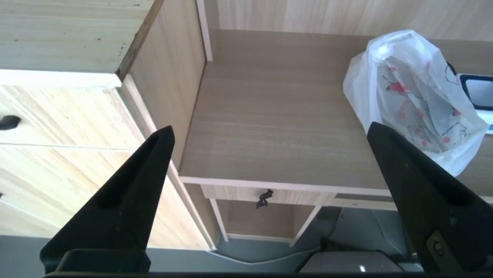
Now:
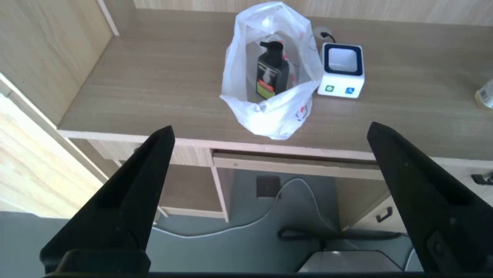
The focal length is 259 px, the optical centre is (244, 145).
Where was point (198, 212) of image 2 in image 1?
[263, 238]
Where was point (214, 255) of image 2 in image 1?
out of view
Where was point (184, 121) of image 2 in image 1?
[318, 164]
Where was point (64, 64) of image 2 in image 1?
[183, 101]
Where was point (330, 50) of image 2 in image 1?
[467, 82]
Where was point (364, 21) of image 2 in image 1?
[469, 42]
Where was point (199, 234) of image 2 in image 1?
[263, 260]
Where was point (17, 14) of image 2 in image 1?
[164, 55]
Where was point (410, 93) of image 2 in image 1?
out of view
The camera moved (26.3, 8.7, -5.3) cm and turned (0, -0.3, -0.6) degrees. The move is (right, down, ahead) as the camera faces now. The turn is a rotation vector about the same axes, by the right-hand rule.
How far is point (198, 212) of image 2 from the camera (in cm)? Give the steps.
Match in image 1: (263, 238)
Lens distortion: small
Corrected for the turn = (263, 238) rotated by (0, 0.3, 0.6) degrees = (263, 238)
Shift in x = 263 − 198 = 65 px
Pixels from centre = 263 − 244 = 19 px
Depth = (focal length × move right − pixels from centre × move ahead) / shift = (259 × 26.3 − 19 × (-5.3)) / 65 = (6811.7 − (-100.7)) / 65 = 6912.4 / 65 = 106.3 cm
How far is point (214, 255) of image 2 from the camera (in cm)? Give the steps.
Match in image 1: out of view, so can't triangulate
Depth ≈ 103.1 cm
